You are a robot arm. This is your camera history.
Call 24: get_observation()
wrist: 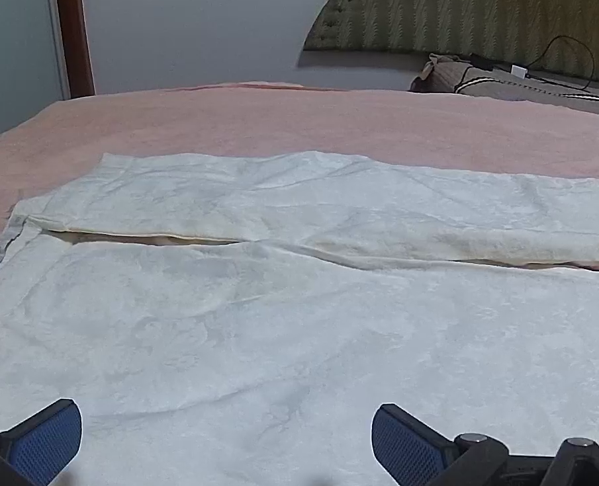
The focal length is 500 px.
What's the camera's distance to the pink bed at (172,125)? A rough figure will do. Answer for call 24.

The camera is 63 cm from the pink bed at (172,125).

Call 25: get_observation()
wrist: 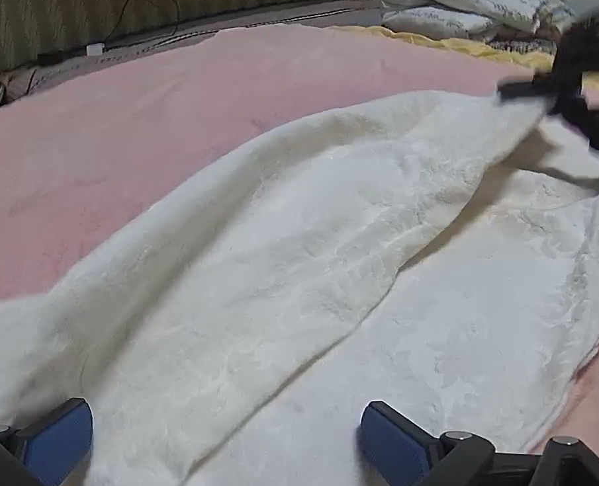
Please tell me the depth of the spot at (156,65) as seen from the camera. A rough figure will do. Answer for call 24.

158 cm or so.

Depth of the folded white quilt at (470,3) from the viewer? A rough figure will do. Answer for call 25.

It's roughly 90 cm from the lens.

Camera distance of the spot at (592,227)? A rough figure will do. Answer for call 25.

24 cm, roughly.

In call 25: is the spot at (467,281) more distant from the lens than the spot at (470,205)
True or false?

False

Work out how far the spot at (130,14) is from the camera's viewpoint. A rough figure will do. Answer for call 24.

Its depth is about 150 cm.

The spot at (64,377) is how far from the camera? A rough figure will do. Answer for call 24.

Roughly 22 cm from the viewpoint.

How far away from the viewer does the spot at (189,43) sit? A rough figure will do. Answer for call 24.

The camera is 155 cm from the spot at (189,43).

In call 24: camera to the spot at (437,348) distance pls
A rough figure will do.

25 cm from the camera.

